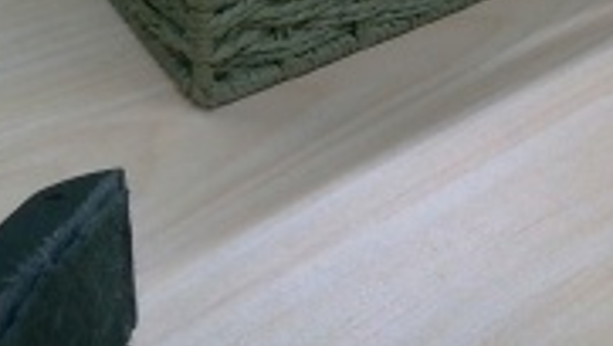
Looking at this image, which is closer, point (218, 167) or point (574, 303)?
point (574, 303)

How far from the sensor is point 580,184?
0.736ft

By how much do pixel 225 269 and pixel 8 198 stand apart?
6.4 cm

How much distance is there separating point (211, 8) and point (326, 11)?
0.138 feet

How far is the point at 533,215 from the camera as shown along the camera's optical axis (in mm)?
215

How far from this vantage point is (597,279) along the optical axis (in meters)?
0.203

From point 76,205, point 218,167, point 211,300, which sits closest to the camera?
point 76,205

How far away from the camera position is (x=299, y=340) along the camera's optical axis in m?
0.185

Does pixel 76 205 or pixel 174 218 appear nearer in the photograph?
pixel 76 205

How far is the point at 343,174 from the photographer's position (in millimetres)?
219

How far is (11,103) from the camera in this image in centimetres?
22.8

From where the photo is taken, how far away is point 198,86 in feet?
0.737

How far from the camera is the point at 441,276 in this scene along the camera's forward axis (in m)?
0.200

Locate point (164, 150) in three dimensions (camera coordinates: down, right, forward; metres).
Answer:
(-0.007, -0.042, 0.221)

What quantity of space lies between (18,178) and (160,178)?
39 millimetres

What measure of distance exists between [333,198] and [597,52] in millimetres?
123

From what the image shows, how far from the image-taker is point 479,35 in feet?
0.869

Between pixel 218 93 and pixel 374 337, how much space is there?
0.294ft

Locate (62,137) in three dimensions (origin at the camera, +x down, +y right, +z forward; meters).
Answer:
(-0.011, -0.072, 0.221)

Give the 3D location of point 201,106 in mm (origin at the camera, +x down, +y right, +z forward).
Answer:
(-21, -33, 232)

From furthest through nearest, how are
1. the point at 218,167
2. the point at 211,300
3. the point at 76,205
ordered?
the point at 218,167 > the point at 211,300 > the point at 76,205

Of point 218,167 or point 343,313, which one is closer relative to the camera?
point 343,313

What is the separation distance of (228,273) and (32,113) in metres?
0.082
